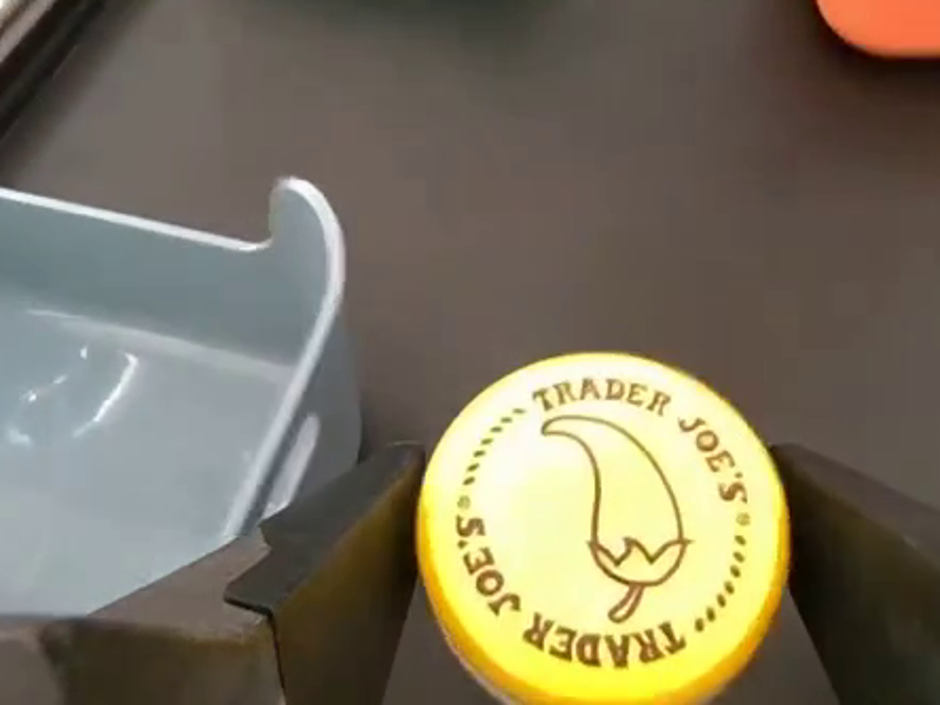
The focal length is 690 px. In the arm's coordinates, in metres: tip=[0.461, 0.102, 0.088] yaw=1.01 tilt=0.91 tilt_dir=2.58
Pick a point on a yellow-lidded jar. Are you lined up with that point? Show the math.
Yellow-lidded jar: pixel (604, 538)
Spot straight below the gripper: (596, 484)
Error right in the image ≈ -0.001 m
Error up in the image ≈ -0.015 m
Image right, in the arm's axes = (cos(yaw), sin(yaw)) = (cos(1.01), sin(1.01)) = (0.532, 0.847)
Image up, in the arm's axes = (-sin(yaw), cos(yaw)) = (-0.847, 0.532)
Move = error right · image right + error up · image up = -0.001 · (0.532, 0.847) + (-0.015) · (-0.847, 0.532) = (0.012, -0.009) m
Target = tip + move = (0.461, 0.102) + (0.012, -0.009) = (0.473, 0.093) m
Length of the move = √(0.012² + (-0.009)²) = 0.015 m
Lined up (within 0.02 m)? 0.015 < 0.02, so yes
